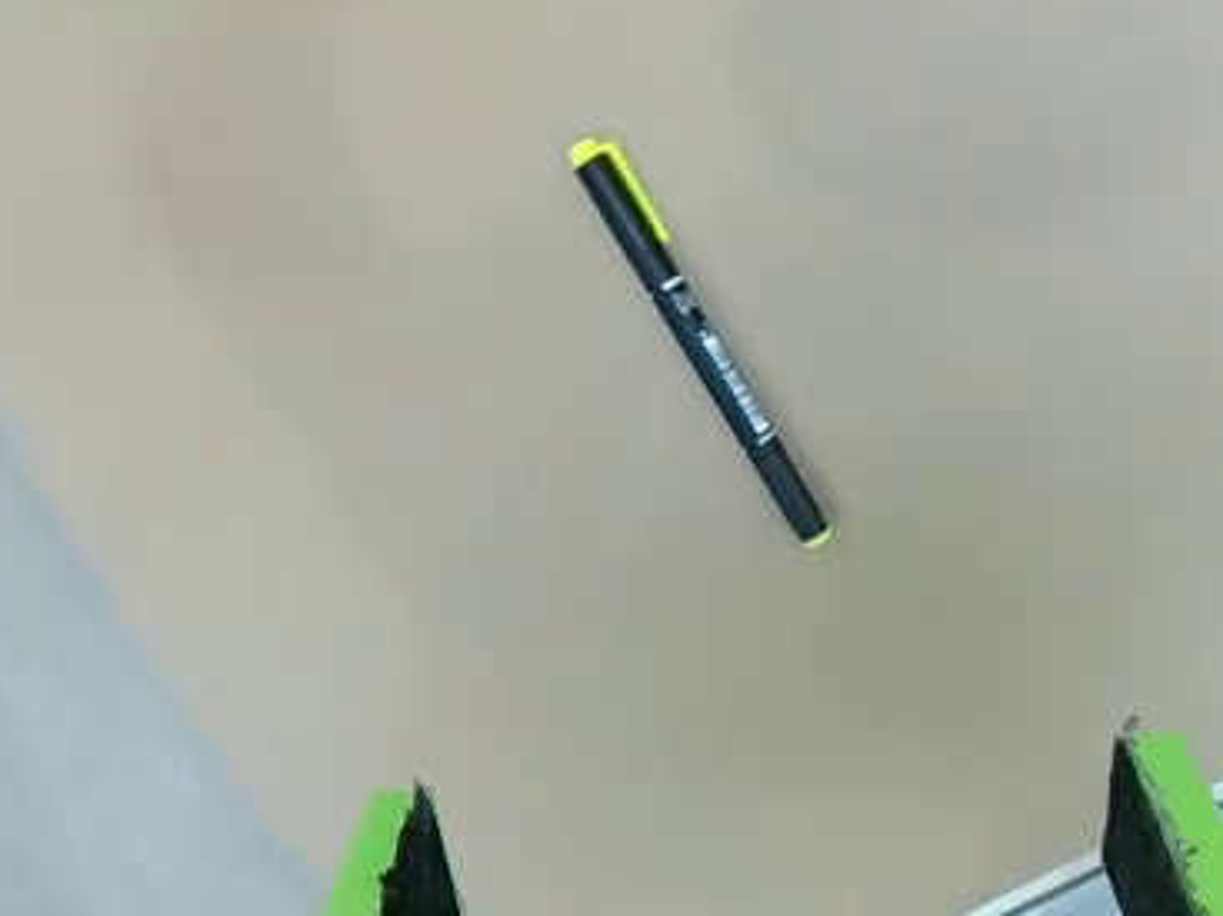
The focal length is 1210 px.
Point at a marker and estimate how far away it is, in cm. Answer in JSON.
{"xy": [634, 224], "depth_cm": 33.9}
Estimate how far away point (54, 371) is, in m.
0.400
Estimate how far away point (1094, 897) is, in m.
0.506
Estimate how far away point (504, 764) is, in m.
0.392
